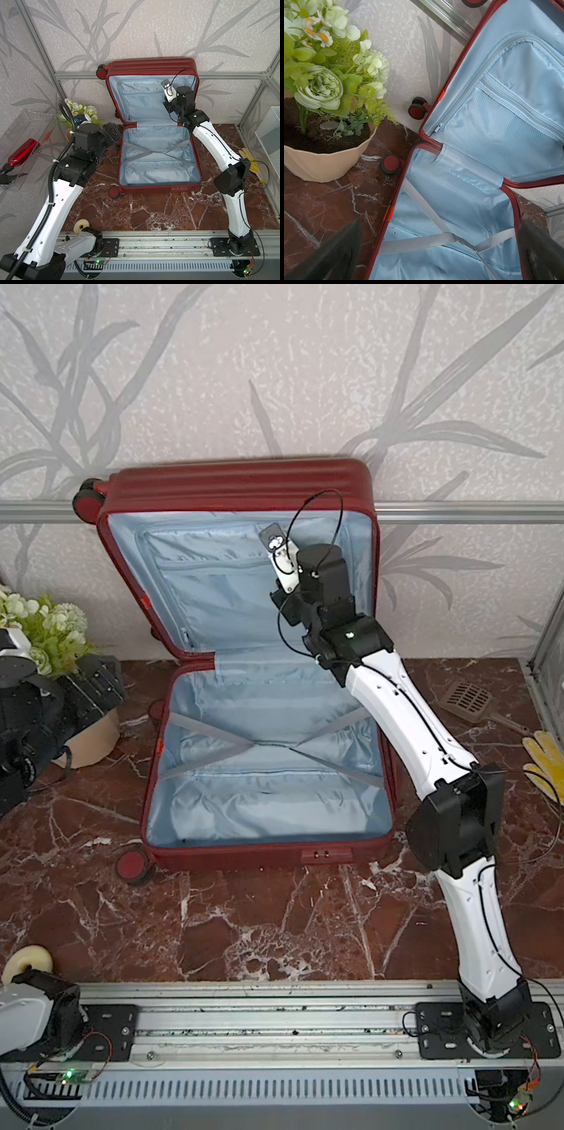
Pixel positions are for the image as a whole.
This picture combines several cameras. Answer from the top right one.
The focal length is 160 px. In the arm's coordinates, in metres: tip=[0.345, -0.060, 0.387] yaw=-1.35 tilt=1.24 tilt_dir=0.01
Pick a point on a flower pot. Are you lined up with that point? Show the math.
Flower pot: at (313, 155)
Going straight down, the gripper lands at: (349, 268)
Error right in the picture ≈ -0.119 m
Error up in the picture ≈ 0.123 m
Picture right, in the arm's axes = (cos(yaw), sin(yaw)) = (cos(-1.35), sin(-1.35)) = (0.219, -0.976)
Picture up, in the arm's axes = (-sin(yaw), cos(yaw)) = (0.976, 0.219)
Move = error right * picture right + error up * picture up = -0.119 * (0.219, -0.976) + 0.123 * (0.976, 0.219) = (0.094, 0.143) m
Target = tip + move = (0.345, -0.060) + (0.094, 0.143) = (0.439, 0.083) m
Length of the move = sqrt(0.094^2 + 0.143^2) = 0.171 m
Lined up (within 0.02 m)? 0.171 >= 0.02, so no
